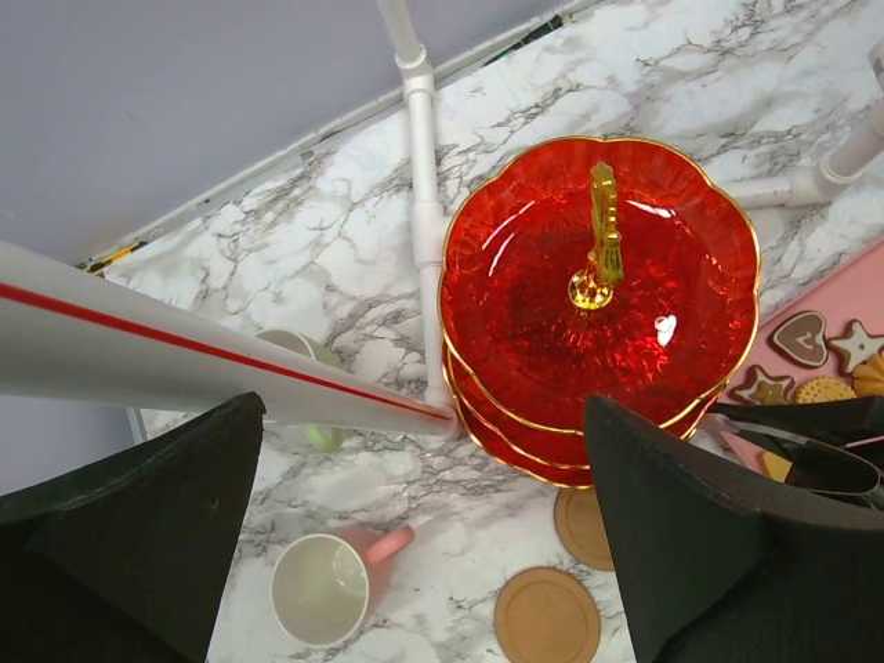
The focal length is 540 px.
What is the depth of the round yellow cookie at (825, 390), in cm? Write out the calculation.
Actual size ≈ 4.4 cm
Opposite edges: (796, 390), (852, 390)
Size in pixels = 852 - 796 = 56 px
Distance from the camera = focal length · actual size / size in pixels = 540 · 4.4 / 56 = 42.4 cm
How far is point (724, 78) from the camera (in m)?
0.538
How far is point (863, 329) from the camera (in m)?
0.461
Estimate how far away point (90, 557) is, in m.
0.078
